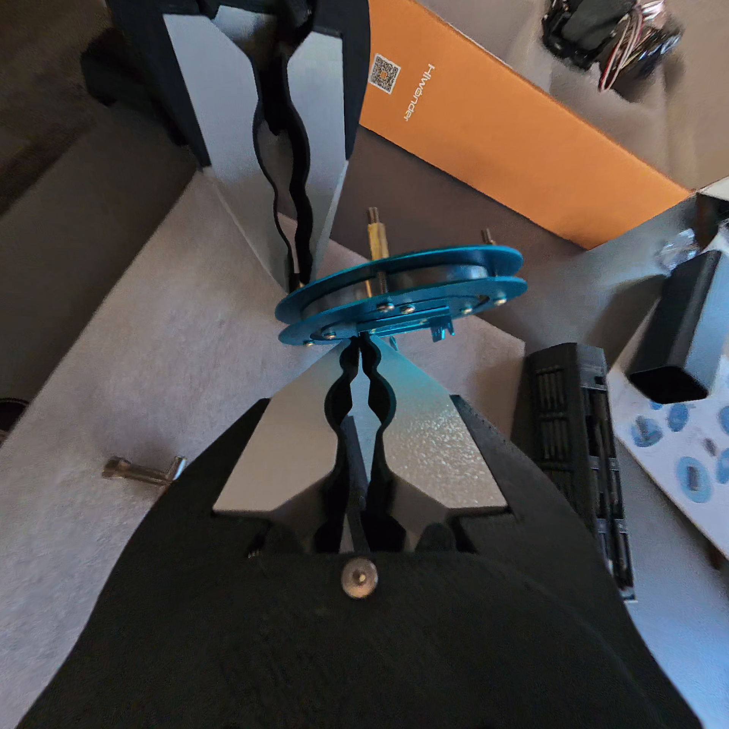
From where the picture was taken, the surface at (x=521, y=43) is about 26.8 cm away.
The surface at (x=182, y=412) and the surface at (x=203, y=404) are 1.1 cm apart.
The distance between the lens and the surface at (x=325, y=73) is 12.5 cm.
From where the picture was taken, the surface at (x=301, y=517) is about 6.8 cm away.
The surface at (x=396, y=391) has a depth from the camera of 9.7 cm.
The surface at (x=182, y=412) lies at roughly 17.2 cm from the camera.
